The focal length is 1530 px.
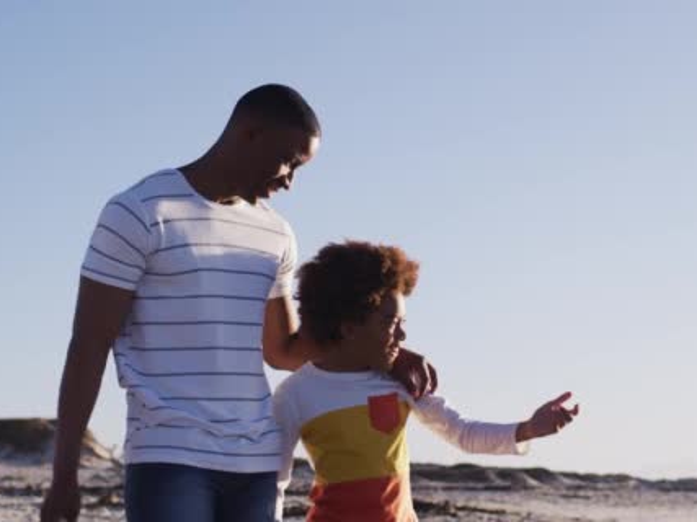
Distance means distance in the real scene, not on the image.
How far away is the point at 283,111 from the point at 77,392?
33.5 inches

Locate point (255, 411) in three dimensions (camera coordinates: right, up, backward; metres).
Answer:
(-0.22, -0.36, -3.68)

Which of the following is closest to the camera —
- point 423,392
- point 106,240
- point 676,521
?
point 106,240

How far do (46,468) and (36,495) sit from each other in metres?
6.03

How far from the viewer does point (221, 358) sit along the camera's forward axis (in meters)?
3.61

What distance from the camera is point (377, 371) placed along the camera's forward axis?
13.9 feet

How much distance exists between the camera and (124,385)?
3634 millimetres

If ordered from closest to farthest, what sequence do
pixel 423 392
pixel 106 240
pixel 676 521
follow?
pixel 106 240 < pixel 423 392 < pixel 676 521

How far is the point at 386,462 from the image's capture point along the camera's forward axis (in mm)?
4091

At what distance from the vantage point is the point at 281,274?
4.00 metres

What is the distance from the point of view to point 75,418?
11.6ft

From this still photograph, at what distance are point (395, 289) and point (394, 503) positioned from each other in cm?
58

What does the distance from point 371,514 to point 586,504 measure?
1642 cm

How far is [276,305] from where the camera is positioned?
13.3ft

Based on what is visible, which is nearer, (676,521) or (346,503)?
(346,503)

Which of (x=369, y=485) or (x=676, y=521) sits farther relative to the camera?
(x=676, y=521)

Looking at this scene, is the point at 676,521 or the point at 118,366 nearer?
the point at 118,366

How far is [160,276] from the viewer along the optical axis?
143 inches

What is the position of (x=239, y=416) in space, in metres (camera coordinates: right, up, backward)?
(-0.26, -0.37, -3.62)

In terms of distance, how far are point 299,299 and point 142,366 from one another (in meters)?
0.69

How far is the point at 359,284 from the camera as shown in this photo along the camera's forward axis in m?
4.13

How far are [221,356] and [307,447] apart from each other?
0.67 meters

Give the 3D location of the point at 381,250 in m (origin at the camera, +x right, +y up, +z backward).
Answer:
(0.09, 0.03, -4.18)
